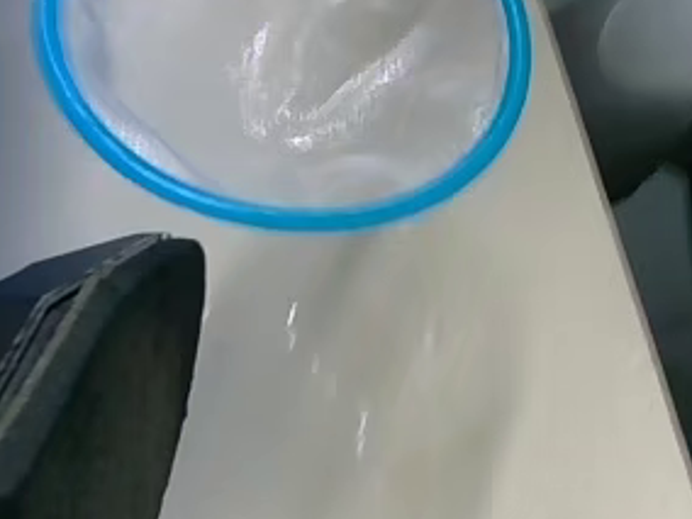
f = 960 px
**Question:** What is the distance between the camera and point <505, 469> in m? Return JSON.
**Answer:** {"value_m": 0.221}

**Question:** Range to point <42, 293> in m? Return JSON.
**Answer:** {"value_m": 0.081}

**Question:** What's the distance from my viewpoint to point <586, 193> in m? Return JSON.
**Answer:** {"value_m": 0.259}

**Question:** Please determine how far apart point <586, 193> and point <42, 293> are. (Unit: m) Return JSON.
**Answer:** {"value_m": 0.201}

**Question:** What's the z-distance of point <566, 140> from the camera in m? Return JSON.
**Answer:** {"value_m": 0.265}

**Question:** Let me check the distance from point <566, 140> to point <371, 430>. (Unit: m) Return JSON.
**Answer:** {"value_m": 0.101}

**Question:** How much distance separates the camera from point <371, 430> in m? Return JSON.
**Answer:** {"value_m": 0.223}

**Question:** Report the depth value at point <101, 344>. (Unit: m) Return JSON.
**Answer:** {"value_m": 0.074}

